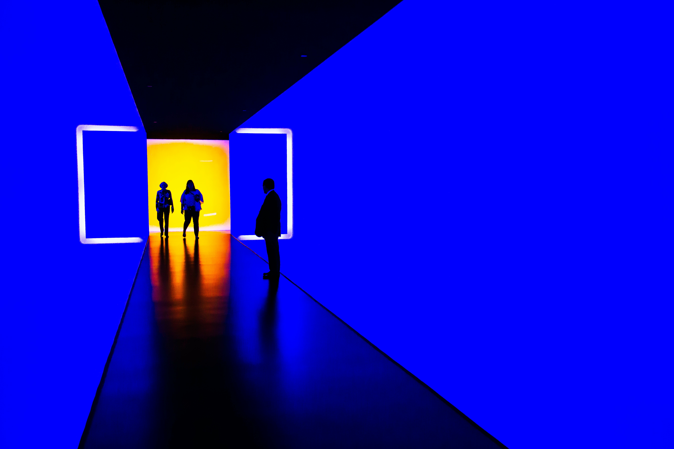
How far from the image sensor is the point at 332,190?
22.6 feet

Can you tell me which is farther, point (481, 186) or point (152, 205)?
point (152, 205)

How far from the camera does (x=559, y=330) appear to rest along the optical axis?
2.56m

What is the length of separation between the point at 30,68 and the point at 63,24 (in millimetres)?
964

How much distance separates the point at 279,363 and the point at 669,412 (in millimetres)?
2947

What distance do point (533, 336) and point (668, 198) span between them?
1064 mm

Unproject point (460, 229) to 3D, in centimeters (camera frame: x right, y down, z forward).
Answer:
(86, 3, 350)

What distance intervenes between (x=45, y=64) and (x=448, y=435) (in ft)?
9.54

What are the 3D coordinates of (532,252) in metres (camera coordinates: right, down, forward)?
(1.07, 0.15, 2.77)

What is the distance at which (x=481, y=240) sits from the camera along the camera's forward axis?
325cm

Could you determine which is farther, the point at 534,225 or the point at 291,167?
the point at 291,167

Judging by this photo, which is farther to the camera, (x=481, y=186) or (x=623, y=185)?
(x=481, y=186)

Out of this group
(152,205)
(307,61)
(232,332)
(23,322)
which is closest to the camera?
(23,322)

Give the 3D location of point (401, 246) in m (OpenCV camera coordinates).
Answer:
(0.58, 0.20, 4.53)

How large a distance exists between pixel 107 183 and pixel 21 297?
7001mm

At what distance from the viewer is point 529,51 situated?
272 cm

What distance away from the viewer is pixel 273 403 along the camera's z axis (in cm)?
348

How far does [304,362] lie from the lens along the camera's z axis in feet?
14.3

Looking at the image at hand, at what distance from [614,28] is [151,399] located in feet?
11.7

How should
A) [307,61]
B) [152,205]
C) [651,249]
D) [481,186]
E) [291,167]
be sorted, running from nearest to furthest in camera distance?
[651,249] < [481,186] < [307,61] < [291,167] < [152,205]

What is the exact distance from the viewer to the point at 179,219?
17859 millimetres

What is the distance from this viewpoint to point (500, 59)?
2977mm

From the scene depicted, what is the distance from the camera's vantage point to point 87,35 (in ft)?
11.9
